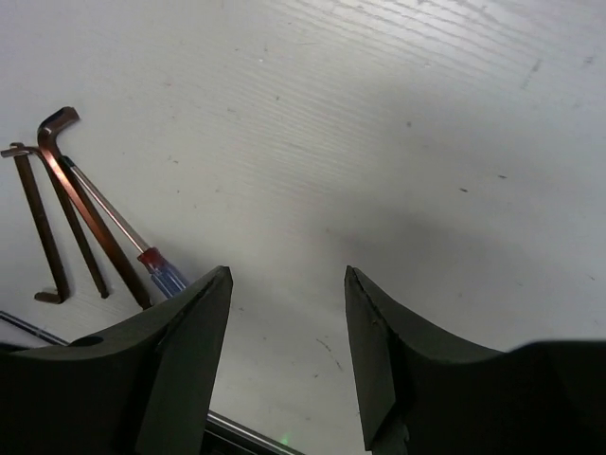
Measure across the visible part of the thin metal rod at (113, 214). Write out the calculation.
Physical size ≈ 9.5 cm
Edges: (63, 158), (145, 249)
Size in pixels = √((145 − 63)² + (249 − 158)²) = 122 px
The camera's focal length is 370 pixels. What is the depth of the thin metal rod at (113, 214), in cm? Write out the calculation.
Depth = focal length × physical size / size in pixels = 370 × 9.5 / 122 = 28.8 cm
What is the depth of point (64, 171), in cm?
29.4
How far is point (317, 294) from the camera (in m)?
0.282
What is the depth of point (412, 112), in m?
0.213
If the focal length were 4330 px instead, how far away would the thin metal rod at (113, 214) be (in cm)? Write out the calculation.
Depth = focal length × physical size / size in pixels = 4330 × 9.5 / 122 = 337.2 cm
